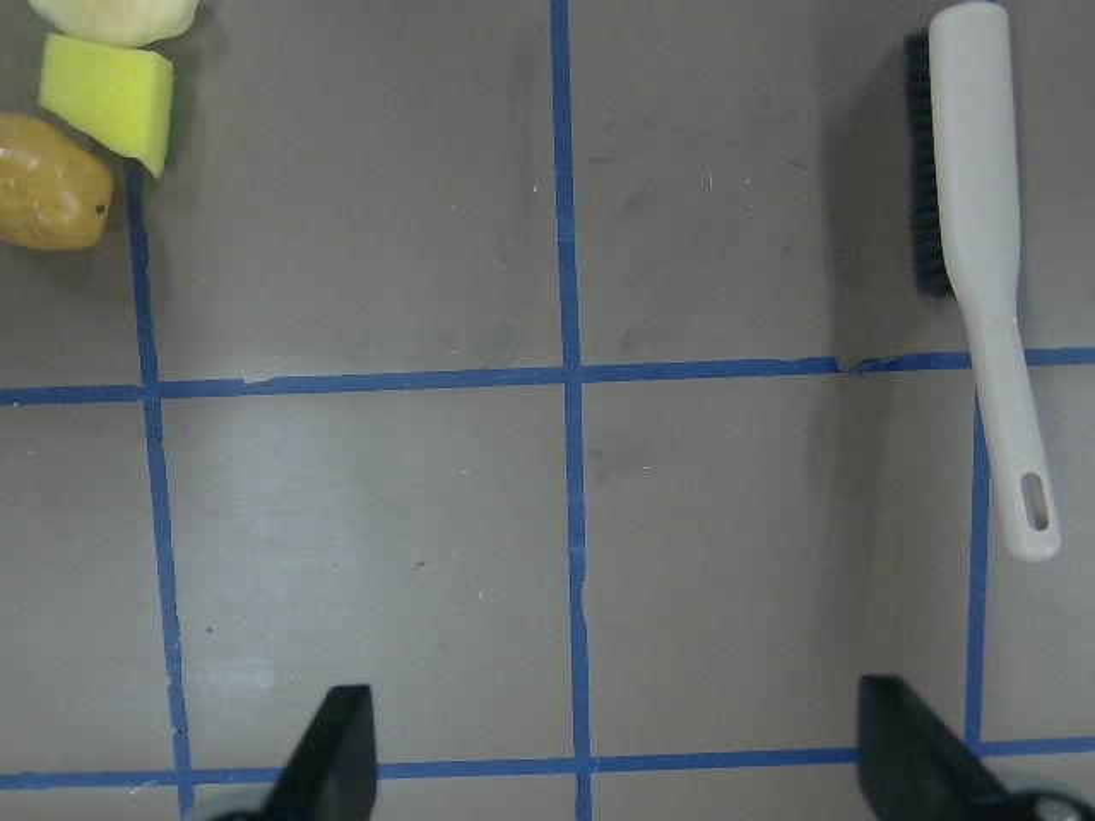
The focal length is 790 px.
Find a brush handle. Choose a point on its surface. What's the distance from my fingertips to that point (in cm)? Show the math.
Where the fingertips would meet: at (610, 698), depth ~ 16.0 cm
Brush handle: at (1023, 503), depth ~ 37.6 cm
Ahead = object depth - fingertip depth = 37.6 - 16.0 = 21.6 cm
Right of the fingertips ~ 21.3 cm
Down from the fingertips ~ -1.5 cm
Distance = sqrt(ahead**2 + right**2 + down**2) = sqrt(21.6**2 + 21.3**2 + (-1.5)**2) = 30.4 cm
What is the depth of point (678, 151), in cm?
44.2
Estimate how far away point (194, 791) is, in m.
0.485
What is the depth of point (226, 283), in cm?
45.2
